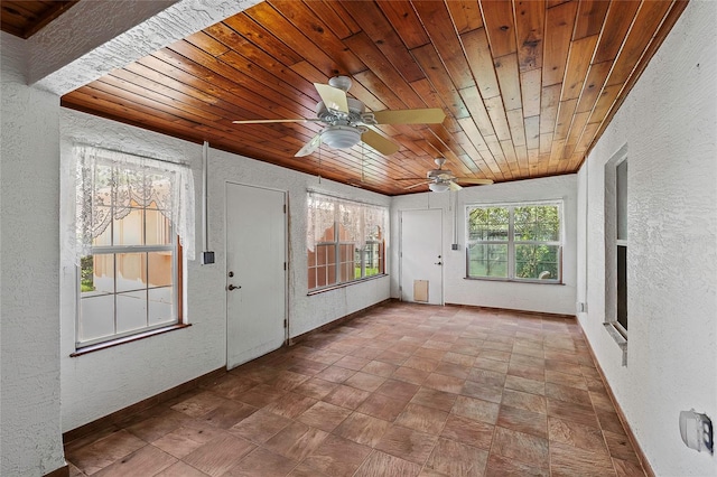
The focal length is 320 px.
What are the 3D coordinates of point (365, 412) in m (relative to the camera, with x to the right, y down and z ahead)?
(0.06, 1.38, 2.50)

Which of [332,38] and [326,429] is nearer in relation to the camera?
[332,38]

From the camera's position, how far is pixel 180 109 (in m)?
2.28

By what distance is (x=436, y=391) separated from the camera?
282 cm

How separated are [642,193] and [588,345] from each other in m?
2.72

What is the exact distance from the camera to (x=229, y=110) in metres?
2.31

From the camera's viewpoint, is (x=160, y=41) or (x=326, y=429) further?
(x=326, y=429)

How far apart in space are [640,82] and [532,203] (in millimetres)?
3690

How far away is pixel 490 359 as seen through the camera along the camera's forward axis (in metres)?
3.50

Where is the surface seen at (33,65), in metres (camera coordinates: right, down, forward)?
(-1.64, -0.87, 1.59)

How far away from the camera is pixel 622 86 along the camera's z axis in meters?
2.04

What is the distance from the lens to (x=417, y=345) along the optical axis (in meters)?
3.98

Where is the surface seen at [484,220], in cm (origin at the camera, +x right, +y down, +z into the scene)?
(231, -34, 579)

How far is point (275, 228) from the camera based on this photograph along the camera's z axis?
390 cm

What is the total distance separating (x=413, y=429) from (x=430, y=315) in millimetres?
3275

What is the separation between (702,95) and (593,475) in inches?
79.3

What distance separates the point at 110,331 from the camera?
244cm

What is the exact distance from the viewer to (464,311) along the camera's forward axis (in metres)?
5.65

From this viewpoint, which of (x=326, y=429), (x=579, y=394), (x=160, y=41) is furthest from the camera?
(x=579, y=394)

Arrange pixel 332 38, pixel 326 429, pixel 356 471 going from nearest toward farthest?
1. pixel 332 38
2. pixel 356 471
3. pixel 326 429

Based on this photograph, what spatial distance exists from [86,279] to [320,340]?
2634 millimetres

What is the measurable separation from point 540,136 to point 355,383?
2.95 metres

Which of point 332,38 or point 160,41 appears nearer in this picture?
point 160,41
